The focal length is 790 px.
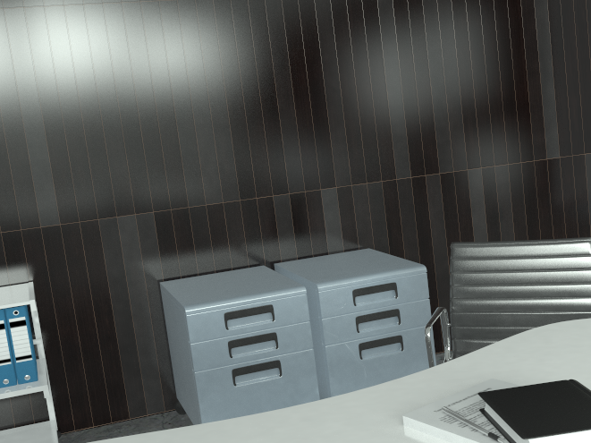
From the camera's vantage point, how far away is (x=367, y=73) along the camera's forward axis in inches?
143

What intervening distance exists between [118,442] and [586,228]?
337cm

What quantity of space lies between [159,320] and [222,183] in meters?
0.65

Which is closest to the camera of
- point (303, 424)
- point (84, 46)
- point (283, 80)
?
point (303, 424)

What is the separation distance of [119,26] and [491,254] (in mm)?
1765

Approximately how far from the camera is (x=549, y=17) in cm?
393

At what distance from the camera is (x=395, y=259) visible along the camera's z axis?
337cm

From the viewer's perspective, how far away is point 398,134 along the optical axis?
3711 millimetres

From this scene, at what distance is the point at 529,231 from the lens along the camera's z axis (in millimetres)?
4005

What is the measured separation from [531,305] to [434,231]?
4.12ft

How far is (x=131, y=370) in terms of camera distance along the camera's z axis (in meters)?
3.43

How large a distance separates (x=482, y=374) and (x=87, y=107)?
2.29 m

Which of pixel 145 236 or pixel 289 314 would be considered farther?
pixel 145 236

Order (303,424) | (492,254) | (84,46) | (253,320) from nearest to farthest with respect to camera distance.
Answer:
(303,424)
(492,254)
(253,320)
(84,46)

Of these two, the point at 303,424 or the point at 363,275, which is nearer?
the point at 303,424

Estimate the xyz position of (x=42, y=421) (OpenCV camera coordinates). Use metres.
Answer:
(-1.06, 0.84, 3.34)

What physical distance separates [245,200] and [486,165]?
1234 millimetres

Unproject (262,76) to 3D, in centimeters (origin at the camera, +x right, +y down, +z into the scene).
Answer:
(-15, -64, 347)

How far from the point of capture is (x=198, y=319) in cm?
290

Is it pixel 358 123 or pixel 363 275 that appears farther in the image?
pixel 358 123

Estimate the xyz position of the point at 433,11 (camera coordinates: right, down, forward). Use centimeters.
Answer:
(65, -99, 372)

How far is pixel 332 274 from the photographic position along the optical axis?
10.5 feet

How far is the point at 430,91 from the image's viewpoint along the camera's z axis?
147 inches
